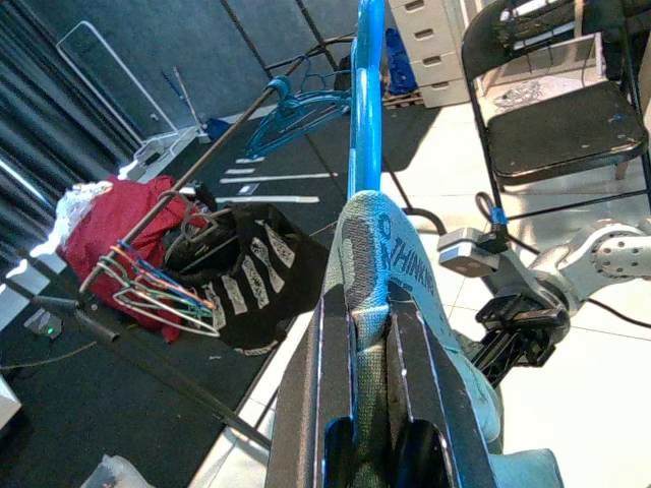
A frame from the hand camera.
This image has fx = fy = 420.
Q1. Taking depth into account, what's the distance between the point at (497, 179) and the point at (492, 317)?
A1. Around 89.8 centimetres, point to point.

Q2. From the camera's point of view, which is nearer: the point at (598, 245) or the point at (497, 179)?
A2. Pretty sure it's the point at (598, 245).

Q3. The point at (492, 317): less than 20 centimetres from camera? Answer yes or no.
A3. no

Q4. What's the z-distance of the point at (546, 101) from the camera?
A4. The camera is 128.0 centimetres from the point at (546, 101).

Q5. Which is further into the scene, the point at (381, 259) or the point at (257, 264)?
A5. The point at (257, 264), I'd say.

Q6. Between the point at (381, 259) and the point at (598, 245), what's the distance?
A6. It comes to 40.1 centimetres.

